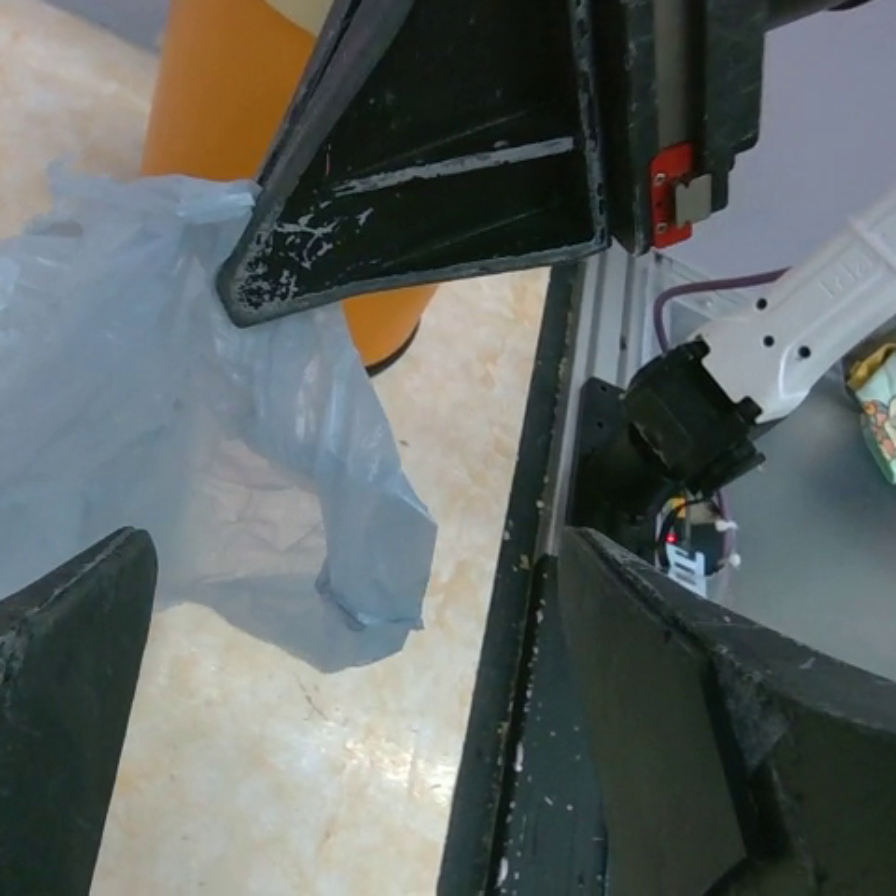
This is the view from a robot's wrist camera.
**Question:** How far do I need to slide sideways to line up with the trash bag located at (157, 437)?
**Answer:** It comes to 4.7 cm to the left.

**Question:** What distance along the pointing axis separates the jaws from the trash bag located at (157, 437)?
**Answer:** 4.4 cm along the approach axis.

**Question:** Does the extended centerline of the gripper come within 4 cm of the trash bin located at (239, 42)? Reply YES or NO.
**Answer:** NO

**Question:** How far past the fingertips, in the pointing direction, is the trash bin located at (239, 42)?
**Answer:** The trash bin located at (239, 42): 32.1 cm.

